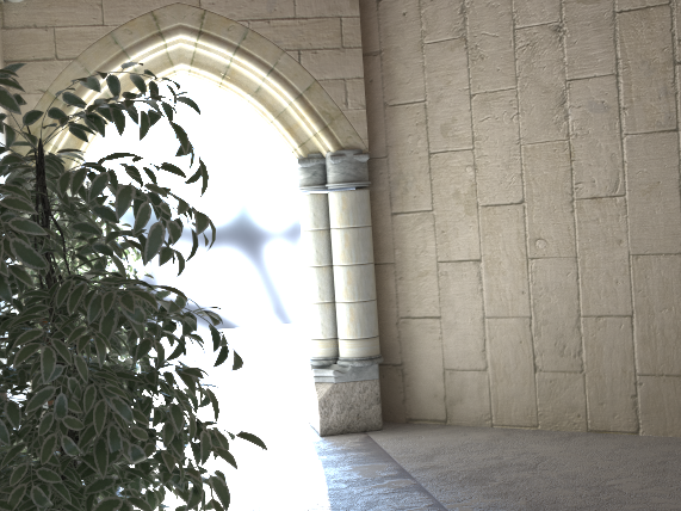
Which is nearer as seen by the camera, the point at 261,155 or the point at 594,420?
the point at 594,420

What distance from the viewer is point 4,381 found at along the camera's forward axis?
208cm

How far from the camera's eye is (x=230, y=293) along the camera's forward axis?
328 inches

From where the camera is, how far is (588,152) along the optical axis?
602cm

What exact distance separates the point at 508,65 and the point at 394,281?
154 centimetres

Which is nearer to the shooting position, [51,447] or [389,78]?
[51,447]

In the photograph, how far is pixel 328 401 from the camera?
6.56 metres

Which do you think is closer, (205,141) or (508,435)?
(508,435)

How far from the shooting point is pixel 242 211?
8356mm

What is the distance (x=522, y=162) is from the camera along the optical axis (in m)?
6.25

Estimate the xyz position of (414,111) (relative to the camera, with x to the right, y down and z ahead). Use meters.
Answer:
(0.46, -0.90, 6.66)

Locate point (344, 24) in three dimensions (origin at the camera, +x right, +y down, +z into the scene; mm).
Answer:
(24, -1418, 6583)

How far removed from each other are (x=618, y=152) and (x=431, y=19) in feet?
4.82

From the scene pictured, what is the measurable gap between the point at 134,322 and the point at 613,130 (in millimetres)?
4456

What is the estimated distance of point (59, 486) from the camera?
6.37 ft

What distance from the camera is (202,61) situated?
660 cm

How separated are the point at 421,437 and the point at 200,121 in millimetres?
3315

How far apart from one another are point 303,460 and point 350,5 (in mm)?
2786

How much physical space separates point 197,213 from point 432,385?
4.79m

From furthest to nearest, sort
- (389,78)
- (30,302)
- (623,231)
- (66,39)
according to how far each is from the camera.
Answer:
1. (389,78)
2. (66,39)
3. (623,231)
4. (30,302)

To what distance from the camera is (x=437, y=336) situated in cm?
665

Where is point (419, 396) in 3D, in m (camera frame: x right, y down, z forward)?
(0.51, 0.91, 6.75)

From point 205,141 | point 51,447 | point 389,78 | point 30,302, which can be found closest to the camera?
point 51,447
